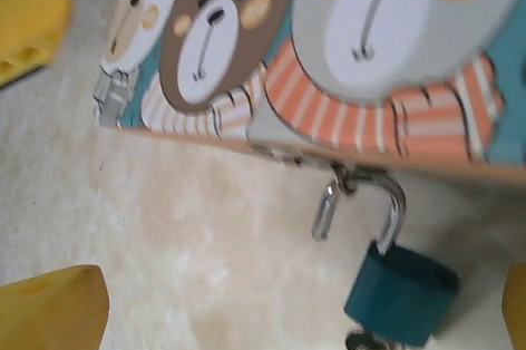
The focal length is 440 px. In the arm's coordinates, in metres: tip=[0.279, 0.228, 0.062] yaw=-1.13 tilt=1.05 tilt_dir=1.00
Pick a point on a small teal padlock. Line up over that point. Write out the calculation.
Small teal padlock: pixel (401, 290)
Where the gripper would land: (380, 288)
Gap right in the picture ≈ 0.005 m
Gap up in the picture ≈ -0.001 m
Picture right, in the arm's axes = (cos(yaw), sin(yaw)) = (cos(-1.13), sin(-1.13)) = (0.427, -0.904)
Picture up, in the arm's axes = (-sin(yaw), cos(yaw)) = (0.904, 0.427)
Move = gap right × picture right + gap up × picture up = 0.005 × (0.427, -0.904) + (-0.001) × (0.904, 0.427) = (0.001, -0.005) m
New position = tip + move = (0.279, 0.228) + (0.001, -0.005) = (0.280, 0.223) m
Distance to move = √(0.001² + (-0.005)²) = 0.005 m
Lined up to begin with (within 0.02 m)? 0.005 < 0.02, so yes
